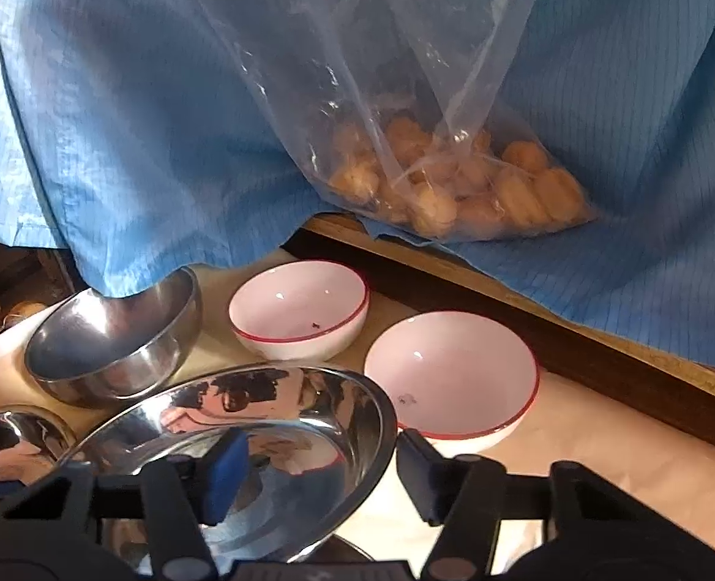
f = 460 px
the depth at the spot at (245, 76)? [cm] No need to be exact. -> 24 cm
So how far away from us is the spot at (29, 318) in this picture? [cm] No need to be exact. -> 28 cm
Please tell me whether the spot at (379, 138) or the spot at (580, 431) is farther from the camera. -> the spot at (379, 138)
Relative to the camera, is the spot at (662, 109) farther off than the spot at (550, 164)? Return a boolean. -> false
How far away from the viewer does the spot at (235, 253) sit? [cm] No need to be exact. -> 33 cm
